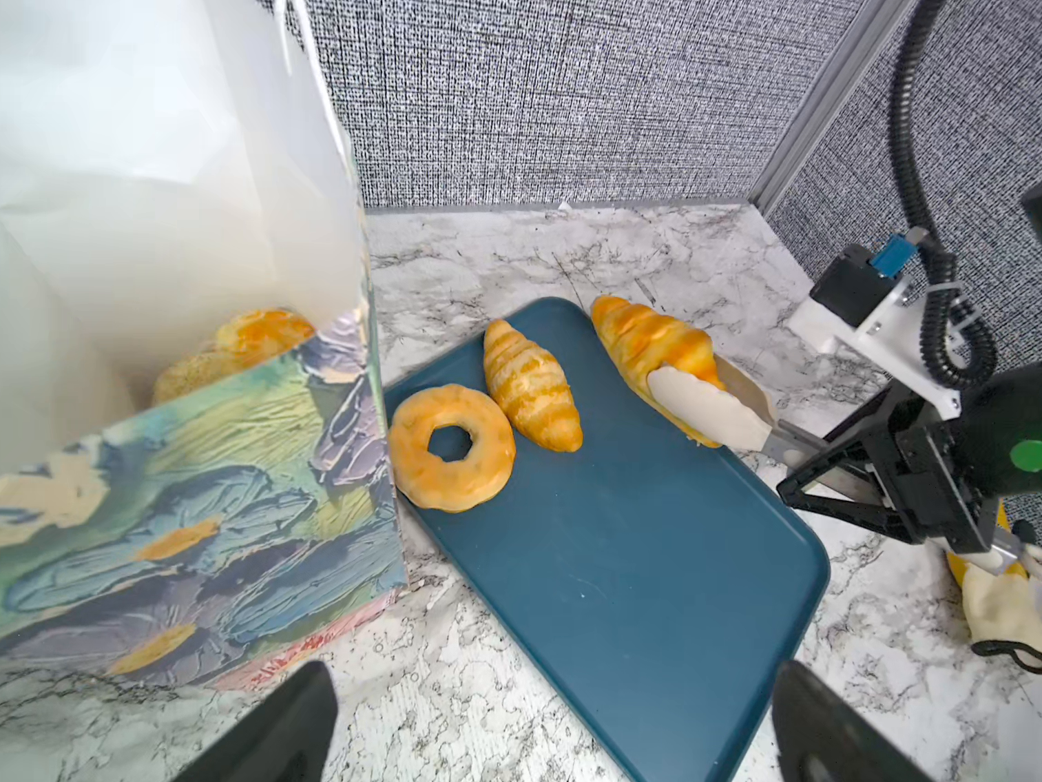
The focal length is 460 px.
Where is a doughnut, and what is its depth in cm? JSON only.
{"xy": [444, 486], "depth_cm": 35.1}
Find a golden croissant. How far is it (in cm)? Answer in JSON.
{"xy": [523, 371], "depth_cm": 39.8}
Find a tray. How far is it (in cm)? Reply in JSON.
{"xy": [642, 563], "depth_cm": 38.6}
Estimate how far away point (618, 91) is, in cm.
56.5
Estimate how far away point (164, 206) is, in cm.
25.4
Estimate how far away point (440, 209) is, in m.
0.56
